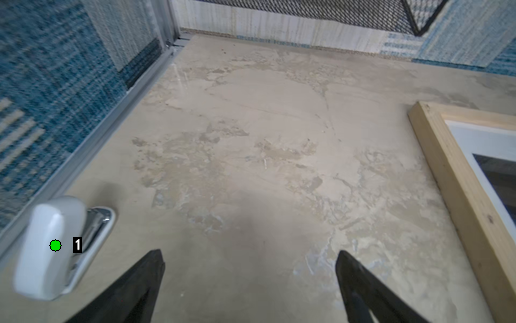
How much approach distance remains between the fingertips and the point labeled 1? around 20 mm
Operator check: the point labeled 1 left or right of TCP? left
